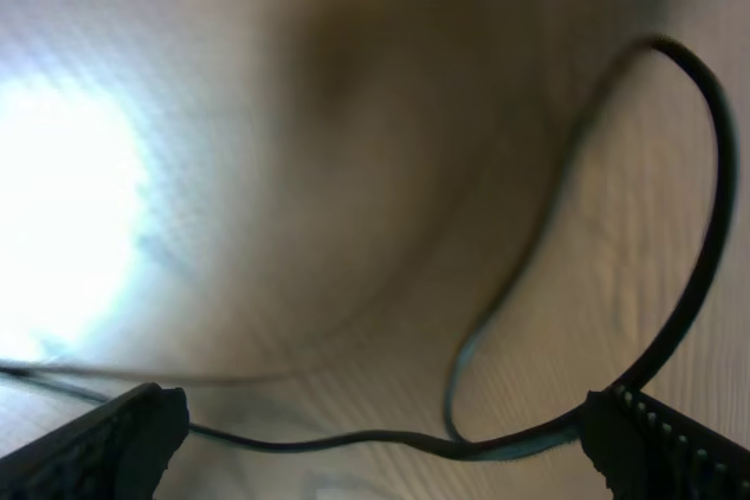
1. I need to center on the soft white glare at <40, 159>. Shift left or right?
Left, judging by the image.
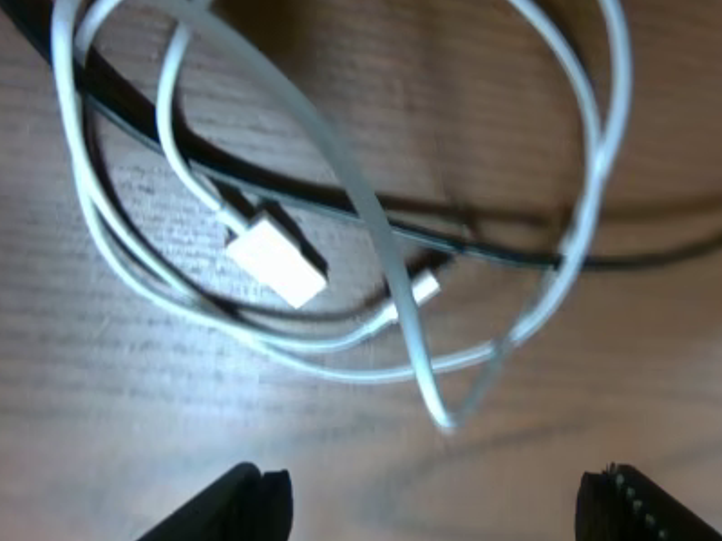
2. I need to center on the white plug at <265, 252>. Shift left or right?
Left, judging by the image.
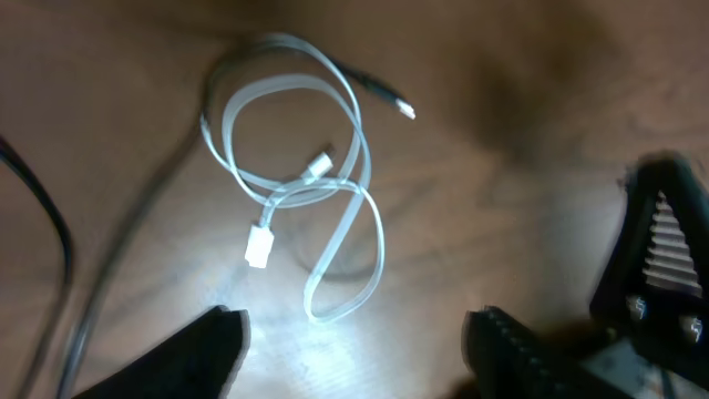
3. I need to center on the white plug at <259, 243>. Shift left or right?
Left, judging by the image.
